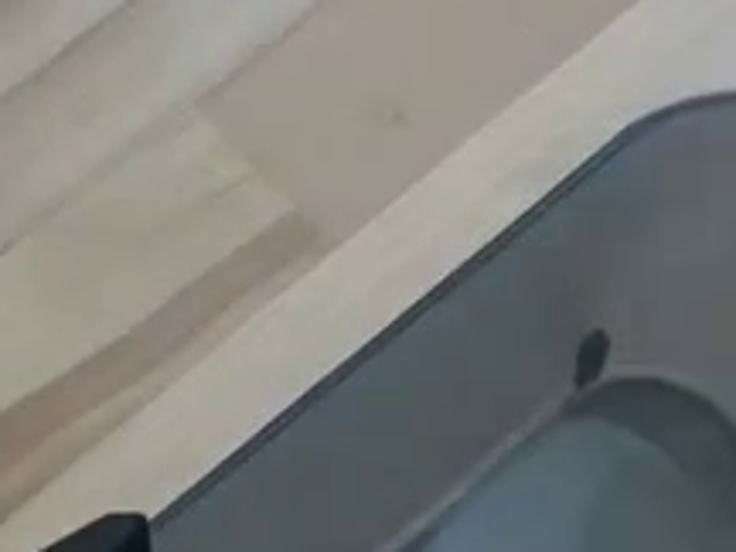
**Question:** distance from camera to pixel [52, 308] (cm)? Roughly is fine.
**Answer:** I'd say 23 cm.

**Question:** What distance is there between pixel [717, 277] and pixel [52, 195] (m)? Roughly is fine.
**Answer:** About 0.14 m apart.

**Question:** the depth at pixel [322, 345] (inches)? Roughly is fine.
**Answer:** Its depth is about 9 in.

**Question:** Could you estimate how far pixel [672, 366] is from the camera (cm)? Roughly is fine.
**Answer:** Somewhere near 22 cm.

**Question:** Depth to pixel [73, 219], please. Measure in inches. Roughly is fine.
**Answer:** About 9 in from the camera.

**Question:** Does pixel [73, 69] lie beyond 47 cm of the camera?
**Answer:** No

